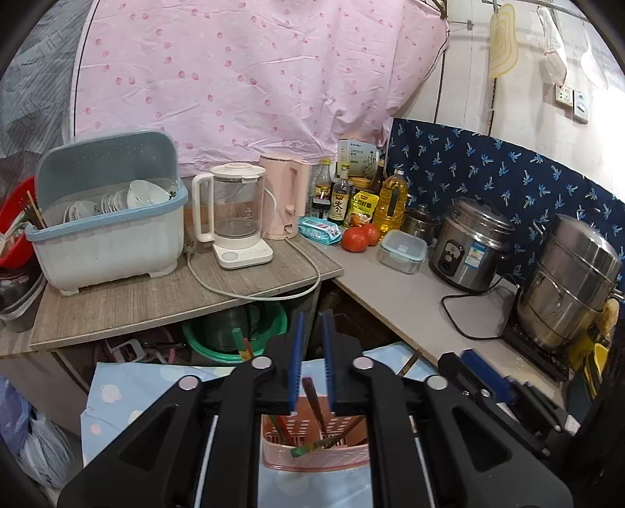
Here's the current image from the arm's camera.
Q: Tell me the distance between the camera and the green basin at (x=278, y=322). In millimeters, please.
A: 762
Q: Tell me the distance between the camera and the surface at (x=425, y=177). In millimeters, please.
A: 973
Q: Tell me the distance between the camera and the pink slotted utensil basket at (x=312, y=458). In millimeters, please.
A: 193
Q: Tell me the distance between the camera and the pink kettle at (x=284, y=198). In millimeters, please.
A: 652
Q: Tell me the distance between the camera and the rice cooker at (x=473, y=245). In millimeters, please.
A: 583
Q: Tell me the distance between the camera and the surface at (x=166, y=328). In millimeters, please.
A: 618
Q: How far away from the viewer does the surface at (x=133, y=252) sit? In millimeters, please.
A: 386
